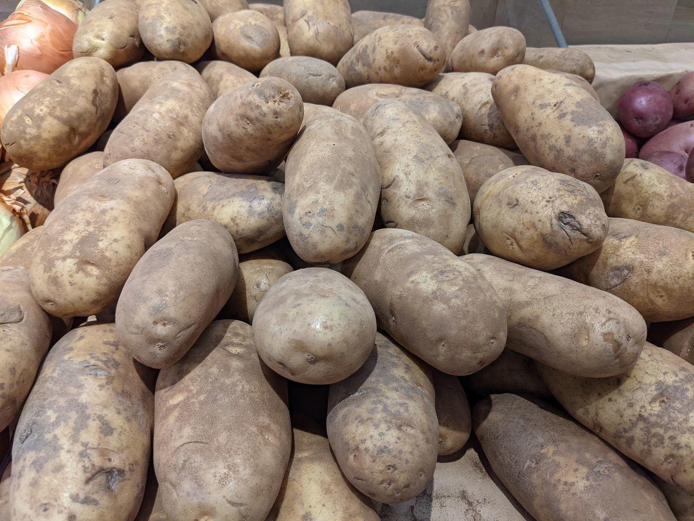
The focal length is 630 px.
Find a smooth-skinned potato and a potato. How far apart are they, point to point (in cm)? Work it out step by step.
Smooth-skinned potato: pixel (385, 424), depth ≈ 36.0 cm
Potato: pixel (569, 332), depth ≈ 38.9 cm
Gap in the image plane ≈ 12.6 cm
Depth gap = 38.9 - 36.0 = 2.9 cm
Distance = √(gap in the image plane² + depth gap²) = √(12.6² + 2.9²) = 12.9 cm
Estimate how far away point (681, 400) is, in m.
0.386
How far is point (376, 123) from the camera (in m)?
0.507
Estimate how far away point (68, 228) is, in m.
0.411
